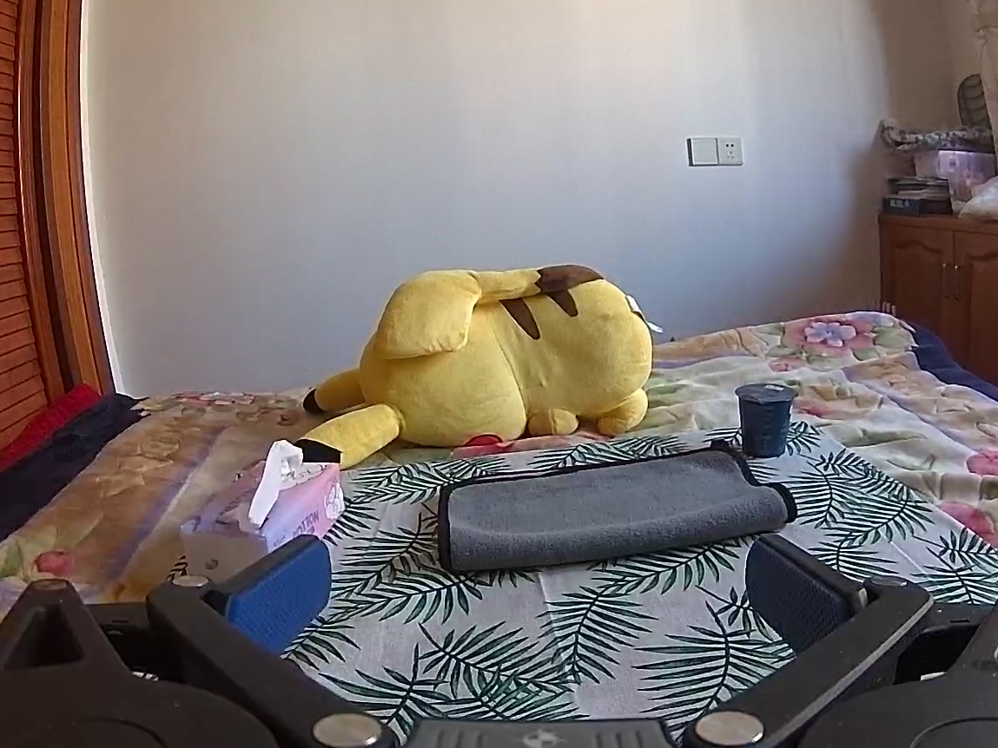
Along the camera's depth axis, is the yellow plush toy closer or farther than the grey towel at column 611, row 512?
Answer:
Farther.
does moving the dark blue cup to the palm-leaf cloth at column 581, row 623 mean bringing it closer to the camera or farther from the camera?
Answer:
Closer.
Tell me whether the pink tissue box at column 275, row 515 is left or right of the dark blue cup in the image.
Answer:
Left.
